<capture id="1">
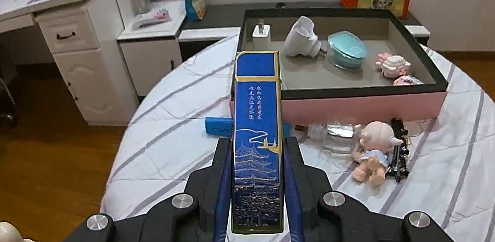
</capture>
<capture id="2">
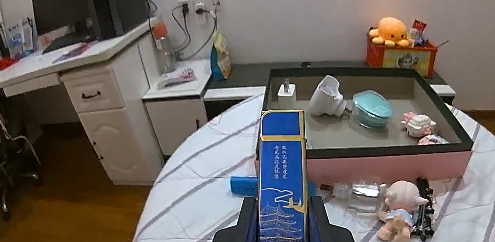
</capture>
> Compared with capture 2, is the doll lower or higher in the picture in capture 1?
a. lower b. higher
b. higher
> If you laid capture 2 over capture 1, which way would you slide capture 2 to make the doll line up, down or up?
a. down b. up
b. up
